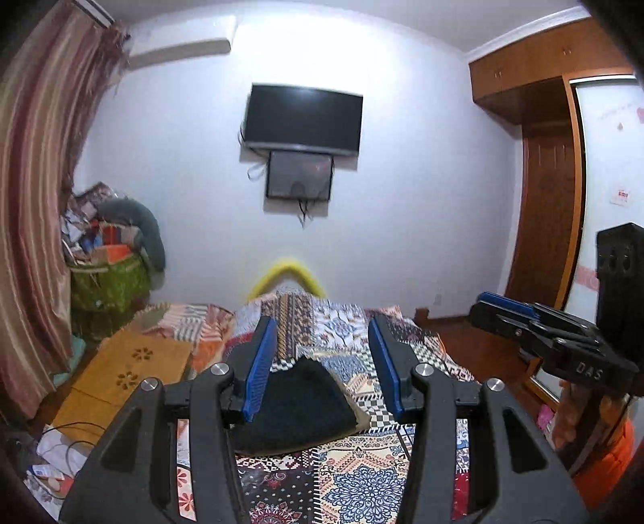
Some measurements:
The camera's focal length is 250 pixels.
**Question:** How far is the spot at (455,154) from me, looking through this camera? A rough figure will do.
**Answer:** About 1.6 meters

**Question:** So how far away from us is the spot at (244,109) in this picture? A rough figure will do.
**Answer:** About 1.3 meters

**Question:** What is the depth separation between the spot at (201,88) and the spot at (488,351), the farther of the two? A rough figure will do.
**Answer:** About 0.3 meters

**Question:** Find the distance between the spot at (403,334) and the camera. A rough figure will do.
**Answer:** About 0.8 meters

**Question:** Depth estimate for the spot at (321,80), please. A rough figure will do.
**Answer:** About 1.4 meters

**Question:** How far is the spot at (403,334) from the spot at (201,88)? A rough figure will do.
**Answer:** About 1.9 meters

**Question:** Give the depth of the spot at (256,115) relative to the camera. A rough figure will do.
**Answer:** About 1.3 meters

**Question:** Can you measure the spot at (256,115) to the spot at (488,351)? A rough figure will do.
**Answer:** About 2.4 meters

